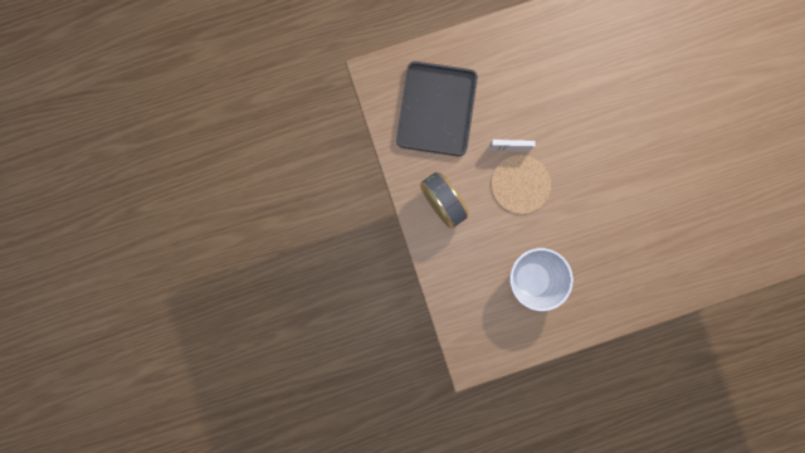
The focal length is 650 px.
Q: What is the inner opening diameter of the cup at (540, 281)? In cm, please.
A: 9
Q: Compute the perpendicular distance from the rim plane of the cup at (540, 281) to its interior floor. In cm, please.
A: 7
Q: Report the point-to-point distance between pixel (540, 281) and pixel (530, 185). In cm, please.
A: 15
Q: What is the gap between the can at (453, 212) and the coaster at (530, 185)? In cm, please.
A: 6
